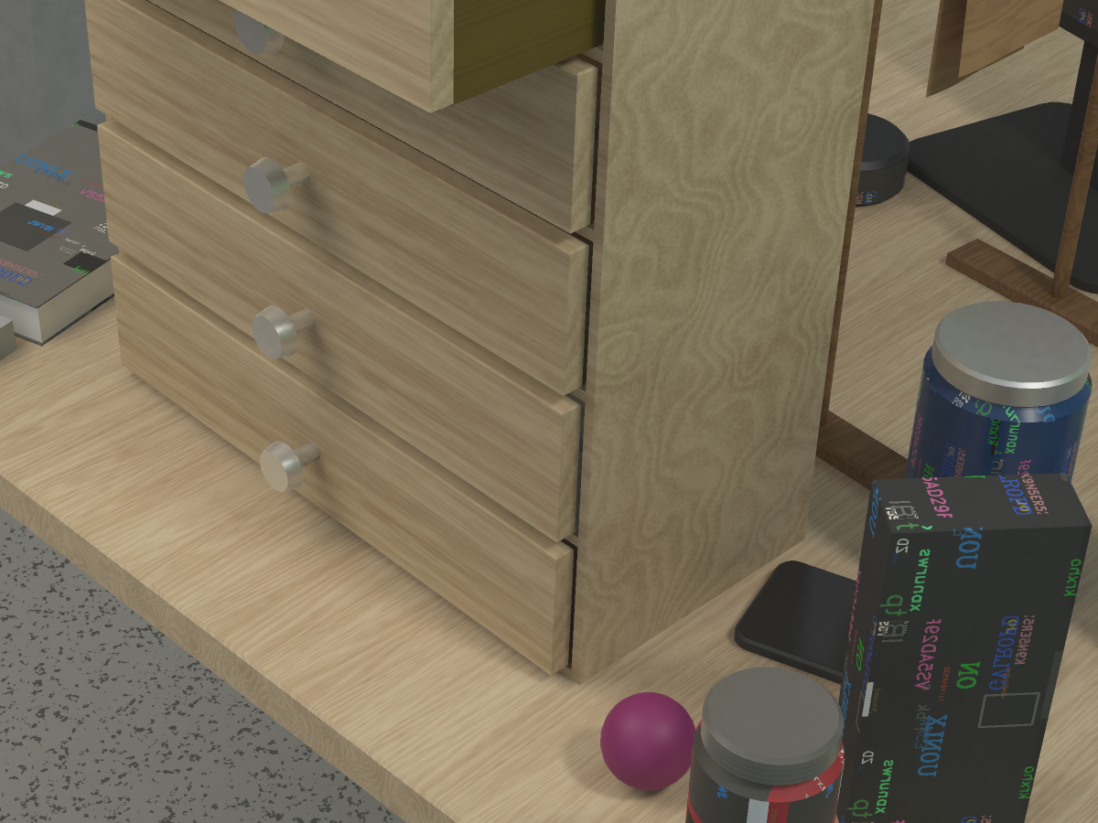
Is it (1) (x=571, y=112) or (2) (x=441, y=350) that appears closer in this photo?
(1) (x=571, y=112)

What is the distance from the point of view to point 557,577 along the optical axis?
3.411 feet

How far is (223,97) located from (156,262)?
151 millimetres

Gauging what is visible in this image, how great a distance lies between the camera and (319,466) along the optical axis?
1162 millimetres

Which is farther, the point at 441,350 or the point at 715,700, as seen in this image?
the point at 441,350

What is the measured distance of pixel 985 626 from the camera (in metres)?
0.933

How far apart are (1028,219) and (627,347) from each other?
56.8 cm

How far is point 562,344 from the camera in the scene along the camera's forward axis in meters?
0.961

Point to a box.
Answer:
(956, 645)

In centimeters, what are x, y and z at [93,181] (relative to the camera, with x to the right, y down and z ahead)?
(-30.1, -15.2, 142.2)

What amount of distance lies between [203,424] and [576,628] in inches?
11.95

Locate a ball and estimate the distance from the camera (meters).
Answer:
[648, 741], 0.995 meters

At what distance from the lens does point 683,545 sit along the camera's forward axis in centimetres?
109.3

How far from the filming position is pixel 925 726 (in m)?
0.965

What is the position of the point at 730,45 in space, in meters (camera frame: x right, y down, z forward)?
(0.079, -0.159, 0.933)

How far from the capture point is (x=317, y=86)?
1.022 m

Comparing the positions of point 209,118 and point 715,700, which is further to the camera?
point 209,118

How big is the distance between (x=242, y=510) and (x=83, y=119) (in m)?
1.196

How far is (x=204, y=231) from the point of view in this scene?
115.3 cm
